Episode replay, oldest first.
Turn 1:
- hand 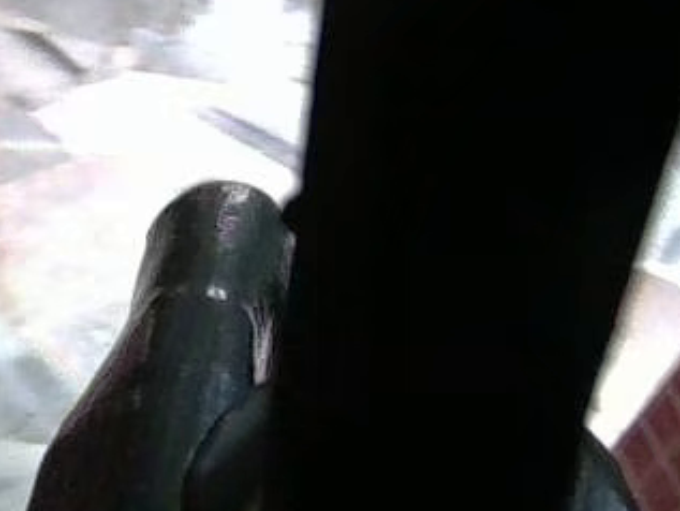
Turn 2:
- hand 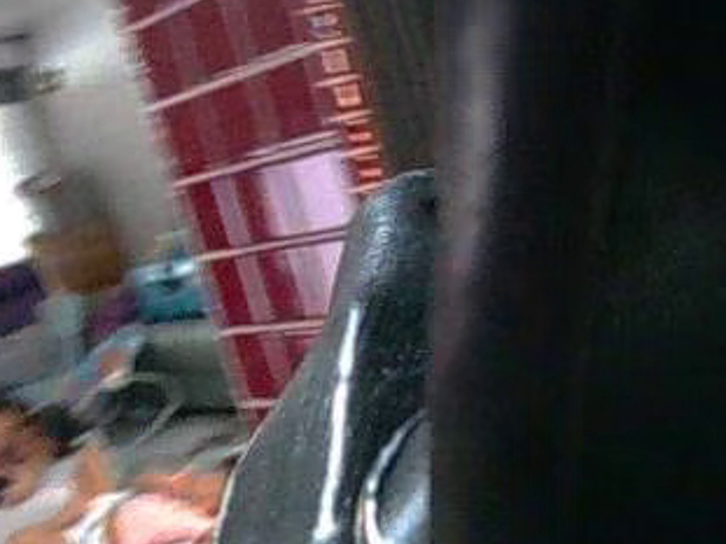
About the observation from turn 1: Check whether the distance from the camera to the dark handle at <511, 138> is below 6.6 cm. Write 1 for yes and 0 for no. 1
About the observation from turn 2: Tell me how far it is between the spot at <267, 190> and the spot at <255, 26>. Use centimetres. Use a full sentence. The distance separating the spot at <267, 190> and the spot at <255, 26> is roughly 9.8 cm.
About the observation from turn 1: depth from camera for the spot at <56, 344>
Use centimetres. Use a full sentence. Looking through the camera, the spot at <56, 344> is about 111.4 cm away.
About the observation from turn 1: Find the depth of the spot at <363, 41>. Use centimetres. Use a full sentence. Judging by eye, the spot at <363, 41> is 5.0 cm from the camera.
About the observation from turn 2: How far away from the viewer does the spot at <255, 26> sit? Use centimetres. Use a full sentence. The spot at <255, 26> lies at roughly 56.1 cm from the camera.
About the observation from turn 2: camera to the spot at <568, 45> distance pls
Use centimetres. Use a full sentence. The z-distance from the camera to the spot at <568, 45> is 5.4 cm.
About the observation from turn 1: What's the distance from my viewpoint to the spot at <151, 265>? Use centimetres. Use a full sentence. Looking through the camera, the spot at <151, 265> is about 9.0 cm away.
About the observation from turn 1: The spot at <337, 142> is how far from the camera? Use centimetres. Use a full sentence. The camera's distance to the spot at <337, 142> comes out to 5.2 cm.
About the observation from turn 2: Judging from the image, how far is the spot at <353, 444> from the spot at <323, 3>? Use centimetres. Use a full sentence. The actual distance between the spot at <353, 444> and the spot at <323, 3> is close to 47.5 cm.
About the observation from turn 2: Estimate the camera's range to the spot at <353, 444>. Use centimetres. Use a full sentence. The camera is separated from the spot at <353, 444> by 6.6 cm.
